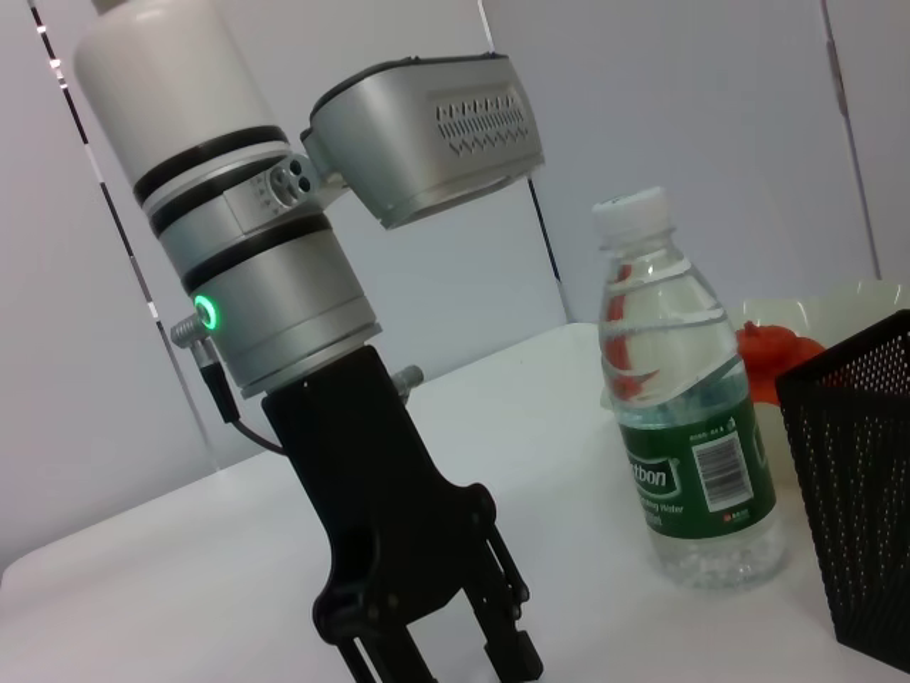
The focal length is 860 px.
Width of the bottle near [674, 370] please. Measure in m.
0.057
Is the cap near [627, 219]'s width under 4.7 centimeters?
yep
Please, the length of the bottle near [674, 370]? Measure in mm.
178
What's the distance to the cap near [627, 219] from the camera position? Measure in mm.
359
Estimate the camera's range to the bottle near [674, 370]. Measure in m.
0.362
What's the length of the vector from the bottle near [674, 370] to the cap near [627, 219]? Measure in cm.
6.6
